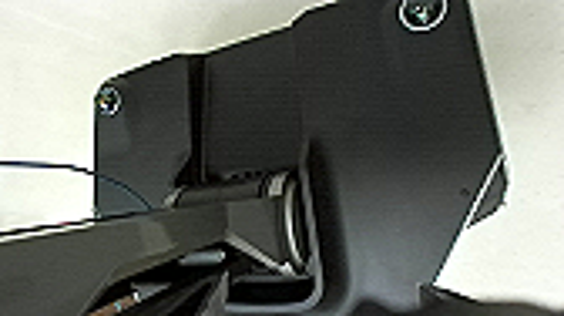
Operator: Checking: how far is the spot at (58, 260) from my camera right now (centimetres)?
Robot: Its depth is about 15.9 centimetres.
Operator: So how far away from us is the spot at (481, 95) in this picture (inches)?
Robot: Approximately 14.1 inches.
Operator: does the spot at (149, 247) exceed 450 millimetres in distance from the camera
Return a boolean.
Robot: False
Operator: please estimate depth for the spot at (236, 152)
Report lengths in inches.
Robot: Its depth is about 19.4 inches.
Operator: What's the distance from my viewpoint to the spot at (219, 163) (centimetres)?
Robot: 50.1 centimetres.
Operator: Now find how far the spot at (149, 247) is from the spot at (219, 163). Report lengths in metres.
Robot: Roughly 0.299 metres.
